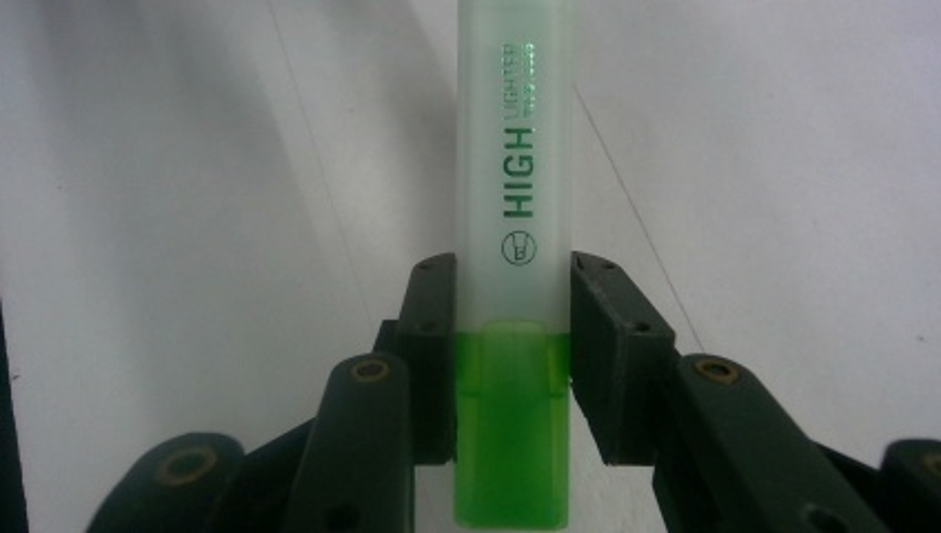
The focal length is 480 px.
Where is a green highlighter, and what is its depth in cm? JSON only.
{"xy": [513, 36], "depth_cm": 8.3}
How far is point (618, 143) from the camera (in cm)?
16.0
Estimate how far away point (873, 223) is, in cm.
15.3
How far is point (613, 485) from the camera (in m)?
0.134
